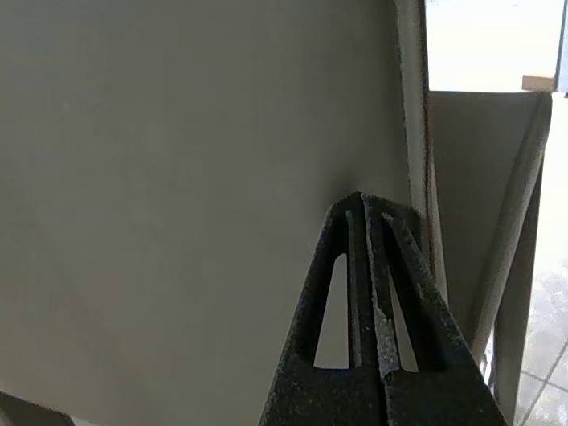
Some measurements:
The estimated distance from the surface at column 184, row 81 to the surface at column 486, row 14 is 255 centimeters.
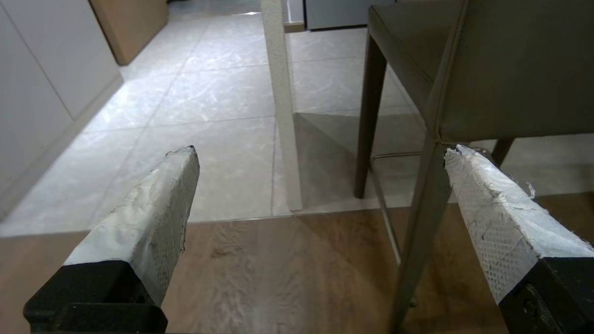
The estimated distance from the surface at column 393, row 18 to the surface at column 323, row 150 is 65 centimeters.
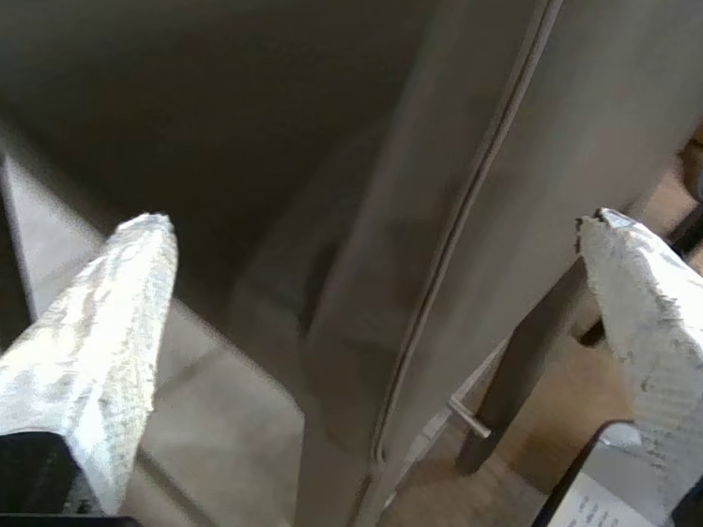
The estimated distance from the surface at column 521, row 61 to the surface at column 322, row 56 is 27 centimeters.
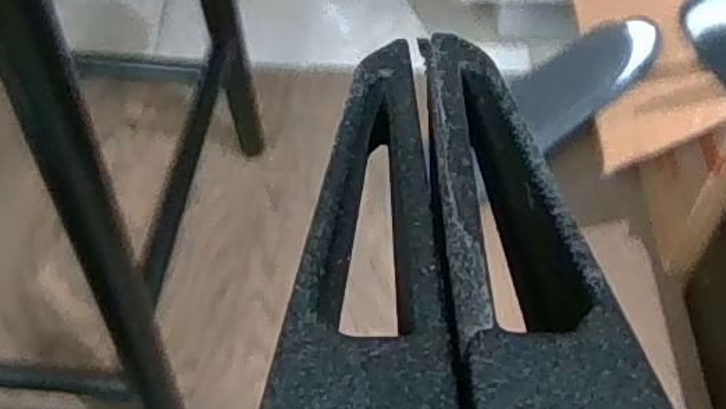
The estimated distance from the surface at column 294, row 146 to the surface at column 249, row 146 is 5 centimeters.
